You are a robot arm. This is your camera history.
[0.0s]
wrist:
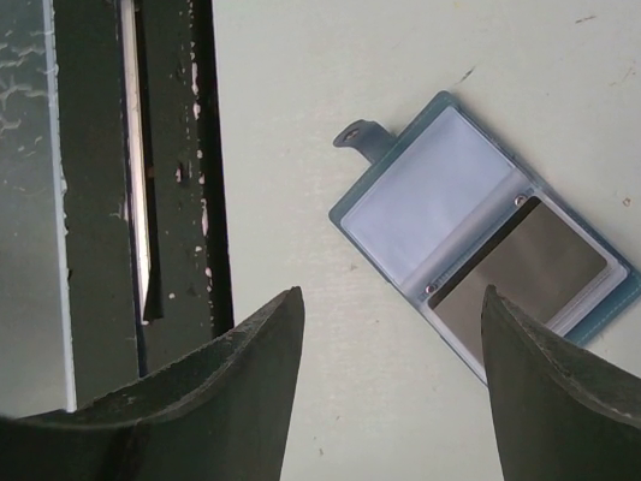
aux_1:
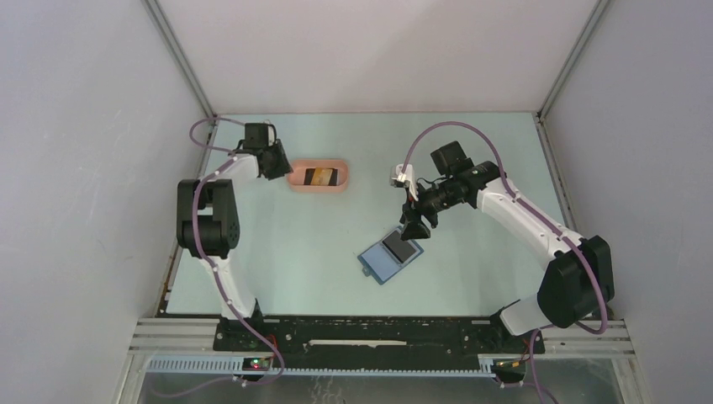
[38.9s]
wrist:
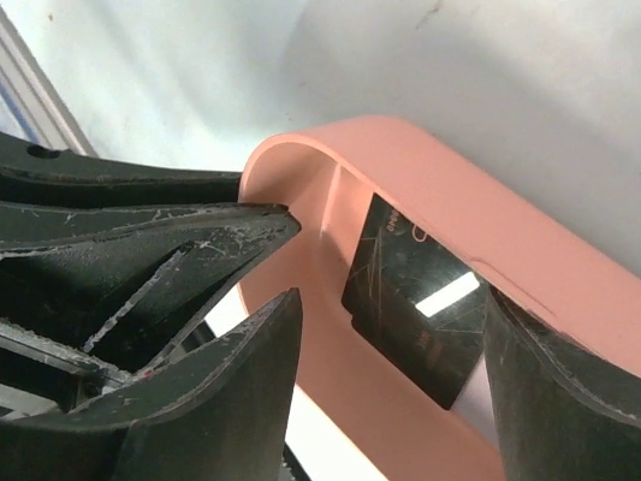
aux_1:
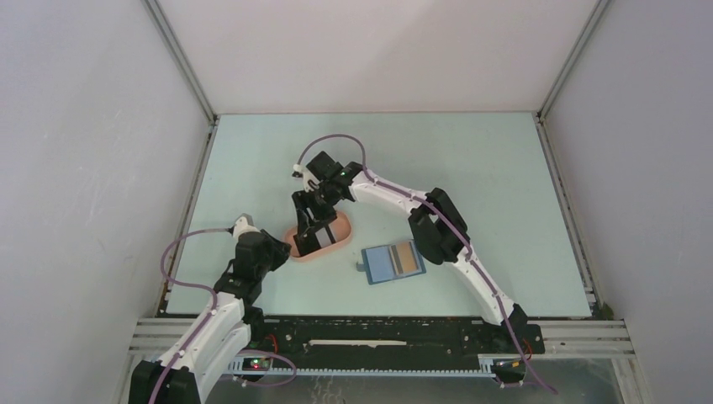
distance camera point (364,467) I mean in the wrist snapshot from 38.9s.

27.3 cm

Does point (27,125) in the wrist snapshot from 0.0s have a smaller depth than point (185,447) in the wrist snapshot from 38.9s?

no

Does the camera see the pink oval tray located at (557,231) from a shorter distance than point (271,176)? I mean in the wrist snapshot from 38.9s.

yes

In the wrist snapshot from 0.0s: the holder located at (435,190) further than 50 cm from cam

no

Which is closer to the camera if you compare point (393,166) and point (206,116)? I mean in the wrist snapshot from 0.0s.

point (393,166)

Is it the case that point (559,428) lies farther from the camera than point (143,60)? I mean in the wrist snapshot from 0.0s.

no

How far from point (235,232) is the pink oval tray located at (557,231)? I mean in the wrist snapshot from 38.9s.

10.2 cm

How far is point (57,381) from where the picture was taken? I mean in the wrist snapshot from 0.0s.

41.2 cm

